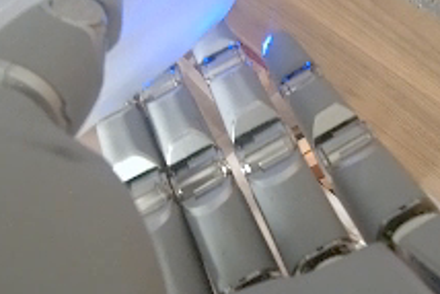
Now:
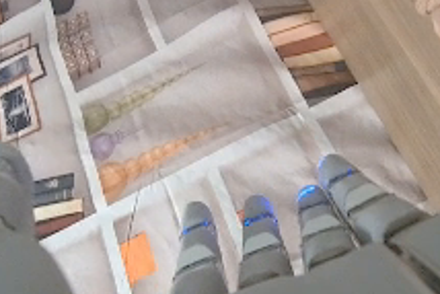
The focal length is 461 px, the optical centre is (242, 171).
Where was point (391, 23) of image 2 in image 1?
out of view
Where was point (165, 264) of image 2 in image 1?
out of view
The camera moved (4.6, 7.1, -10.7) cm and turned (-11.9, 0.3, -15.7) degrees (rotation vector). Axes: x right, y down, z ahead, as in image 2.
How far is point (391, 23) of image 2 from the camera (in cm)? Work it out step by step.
Match in image 1: out of view, so can't triangulate
Depth by eye ≈ 46.1 cm
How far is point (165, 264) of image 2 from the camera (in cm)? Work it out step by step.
Match in image 1: out of view, so can't triangulate
Depth by eye ≈ 59.5 cm
